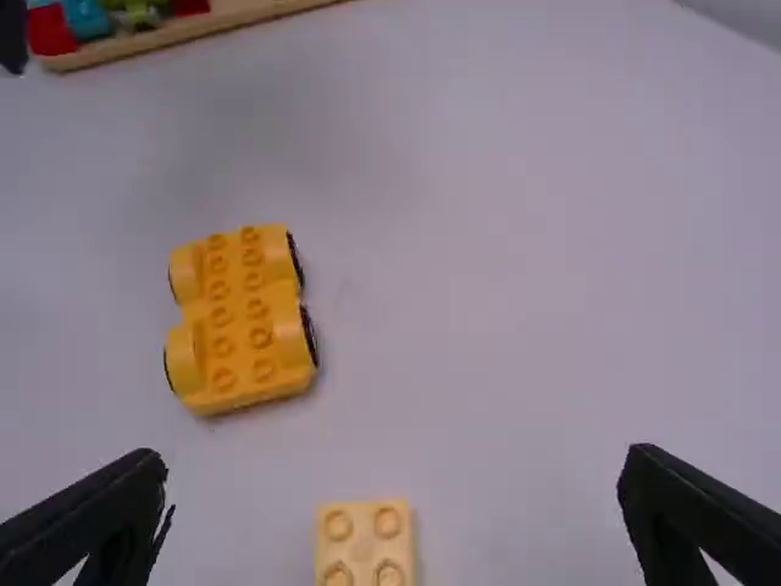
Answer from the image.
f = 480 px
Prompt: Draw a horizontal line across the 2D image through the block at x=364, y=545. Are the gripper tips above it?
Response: yes

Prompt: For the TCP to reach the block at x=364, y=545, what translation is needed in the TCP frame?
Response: 10 mm left, 65 mm down, 32 mm forward

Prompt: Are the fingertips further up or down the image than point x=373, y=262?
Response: down

